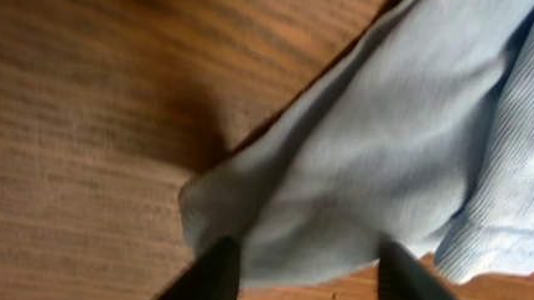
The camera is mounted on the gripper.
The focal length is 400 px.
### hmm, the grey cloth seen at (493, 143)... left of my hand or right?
For the grey cloth seen at (493, 143), it's right.

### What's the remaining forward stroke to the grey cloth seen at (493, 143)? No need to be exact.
Approximately 3 cm.

